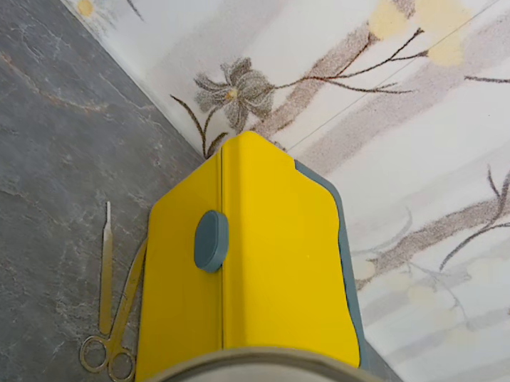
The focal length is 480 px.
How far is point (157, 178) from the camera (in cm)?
51.4
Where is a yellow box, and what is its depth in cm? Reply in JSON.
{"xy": [278, 296], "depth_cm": 35.8}
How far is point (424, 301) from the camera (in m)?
0.69
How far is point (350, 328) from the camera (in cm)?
41.1
